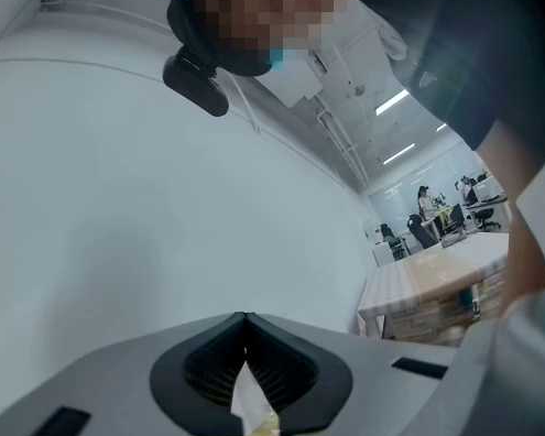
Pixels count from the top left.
Please tell me the depth of the spot at column 378, row 150 as seen from the camera.
=> 4.93 metres
Is the spot at column 342, row 240 nearer to the camera than the spot at column 161, row 202, or the other way round?
=> The spot at column 161, row 202
Is the distance from the camera to the spot at column 228, row 120 smaller than the distance from the camera to the spot at column 334, row 96? Return a boolean.
=> True
Say how far the spot at column 361, row 138 is from the spot at column 228, row 120.
=> 4.57 metres
quick check: the spot at column 216, row 249 or the spot at column 361, row 138 closer to cam?
=> The spot at column 216, row 249
distance the spot at column 378, row 150 and the spot at column 334, row 96
=> 3.07 metres
